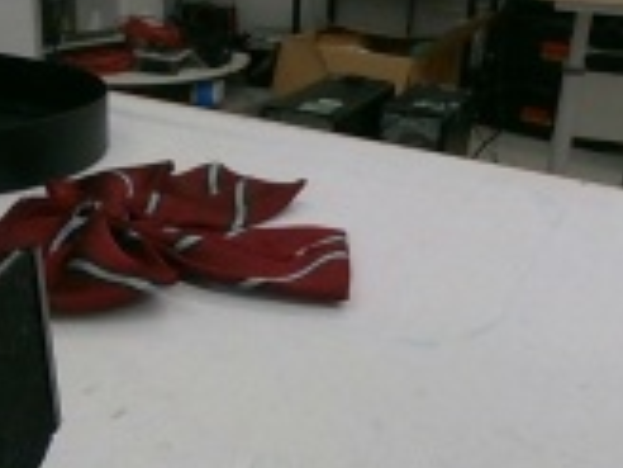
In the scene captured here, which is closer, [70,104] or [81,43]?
[70,104]

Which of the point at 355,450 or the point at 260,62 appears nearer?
the point at 355,450

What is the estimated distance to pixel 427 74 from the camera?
2723mm

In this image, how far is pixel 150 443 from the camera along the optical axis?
0.691ft

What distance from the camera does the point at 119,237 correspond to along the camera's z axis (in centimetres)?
30.1

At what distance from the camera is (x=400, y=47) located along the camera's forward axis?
288.1 cm

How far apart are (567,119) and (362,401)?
1.743m

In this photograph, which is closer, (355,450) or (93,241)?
(355,450)

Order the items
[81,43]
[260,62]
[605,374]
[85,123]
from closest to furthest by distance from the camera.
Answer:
1. [605,374]
2. [85,123]
3. [81,43]
4. [260,62]

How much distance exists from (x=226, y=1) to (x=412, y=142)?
6.712 ft

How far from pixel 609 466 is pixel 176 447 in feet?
0.366

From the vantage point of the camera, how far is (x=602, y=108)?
1833 mm

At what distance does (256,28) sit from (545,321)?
11.373 ft

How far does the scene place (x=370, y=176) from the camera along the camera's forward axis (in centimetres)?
41.5

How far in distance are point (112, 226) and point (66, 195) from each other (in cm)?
6.0

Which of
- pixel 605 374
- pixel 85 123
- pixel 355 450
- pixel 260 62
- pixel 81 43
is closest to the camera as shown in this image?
pixel 355 450

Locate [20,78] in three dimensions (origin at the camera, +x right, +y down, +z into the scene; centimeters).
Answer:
(-17.3, -9.2, 49.2)

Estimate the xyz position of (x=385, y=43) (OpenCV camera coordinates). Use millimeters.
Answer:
(261, -668, 2937)

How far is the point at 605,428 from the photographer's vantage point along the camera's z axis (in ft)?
0.744

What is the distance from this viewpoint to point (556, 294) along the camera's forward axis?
0.302 meters

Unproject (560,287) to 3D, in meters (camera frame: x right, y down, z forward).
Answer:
(0.093, 0.020, 0.309)

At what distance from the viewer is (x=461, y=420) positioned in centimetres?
22.7

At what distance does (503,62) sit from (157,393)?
2.849 metres
